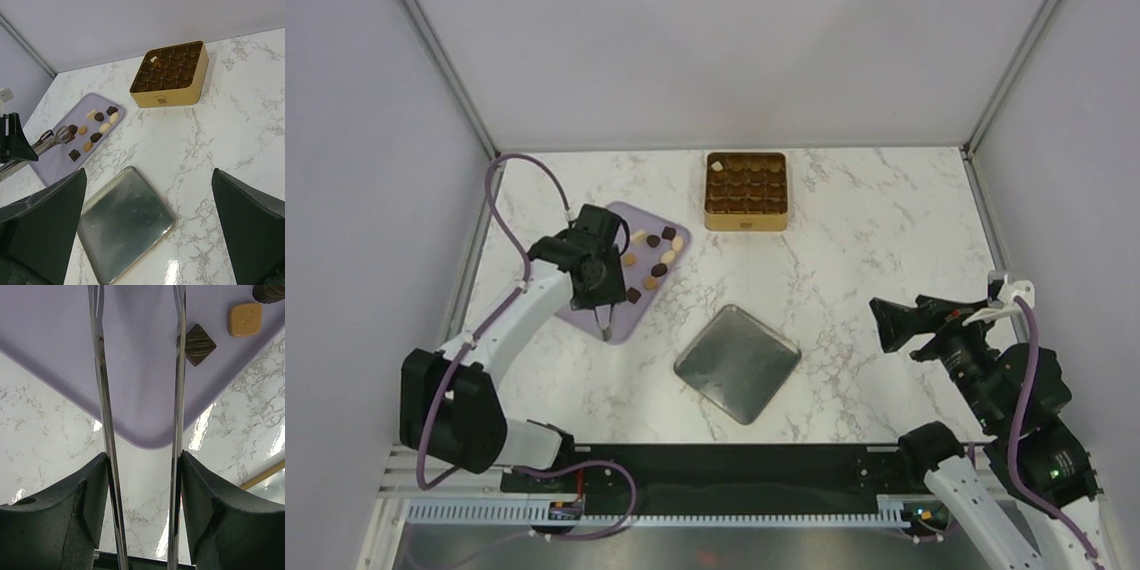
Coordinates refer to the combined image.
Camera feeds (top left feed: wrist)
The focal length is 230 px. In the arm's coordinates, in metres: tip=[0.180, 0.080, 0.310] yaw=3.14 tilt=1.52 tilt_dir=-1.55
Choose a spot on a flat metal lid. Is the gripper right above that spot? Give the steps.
Flat metal lid: at (125, 222)
Going straight down, the gripper lands at: (226, 259)
Offset right in the image ≈ -0.187 m
Offset up in the image ≈ 0.085 m
Image right, in the arm's axes = (cos(yaw), sin(yaw)) = (cos(3.14), sin(3.14)) = (-1.000, 0.002)
Image up, in the arm's axes = (-sin(yaw), cos(yaw)) = (-0.002, -1.000)
Move = offset right × image right + offset up × image up = -0.187 × (-1.000, 0.002) + 0.085 × (-0.002, -1.000) = (0.187, -0.085) m
New position = tip + move = (0.180, 0.080) + (0.187, -0.085) = (0.367, -0.005) m
Distance to move = √(0.187² + (-0.085)²) = 0.205 m
Lined up (within 0.02 m)? 0.205 ≥ 0.02, so no
